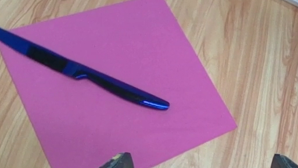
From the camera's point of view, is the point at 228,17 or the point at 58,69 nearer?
the point at 58,69

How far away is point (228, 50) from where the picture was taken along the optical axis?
47.5 cm

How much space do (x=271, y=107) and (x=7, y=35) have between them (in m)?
0.31

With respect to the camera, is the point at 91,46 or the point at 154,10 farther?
the point at 154,10

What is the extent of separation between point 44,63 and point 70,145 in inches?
3.72

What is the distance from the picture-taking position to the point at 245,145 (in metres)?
0.42

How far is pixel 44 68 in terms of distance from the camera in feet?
1.39

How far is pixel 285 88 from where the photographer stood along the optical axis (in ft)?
1.52

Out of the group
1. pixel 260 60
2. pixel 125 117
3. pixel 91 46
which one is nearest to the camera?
pixel 125 117

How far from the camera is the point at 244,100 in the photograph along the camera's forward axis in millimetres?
445

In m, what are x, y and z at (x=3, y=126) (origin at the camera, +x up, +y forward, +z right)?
(-0.043, 0.387, -0.139)

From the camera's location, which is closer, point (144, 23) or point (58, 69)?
point (58, 69)

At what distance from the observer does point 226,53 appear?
472 millimetres

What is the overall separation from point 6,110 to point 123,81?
12.1 cm

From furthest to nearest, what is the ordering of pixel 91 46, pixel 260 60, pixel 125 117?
pixel 260 60, pixel 91 46, pixel 125 117

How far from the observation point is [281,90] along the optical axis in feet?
1.51

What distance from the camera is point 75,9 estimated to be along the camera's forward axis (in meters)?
0.46

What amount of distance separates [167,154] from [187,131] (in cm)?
3.5

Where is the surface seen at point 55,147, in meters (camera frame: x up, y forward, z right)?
(-0.064, 0.385, -0.091)

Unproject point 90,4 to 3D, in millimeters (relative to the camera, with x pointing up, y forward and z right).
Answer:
(92, 470, -67)

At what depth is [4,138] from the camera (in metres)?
0.38

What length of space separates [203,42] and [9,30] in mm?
220

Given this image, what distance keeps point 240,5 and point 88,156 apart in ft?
0.95
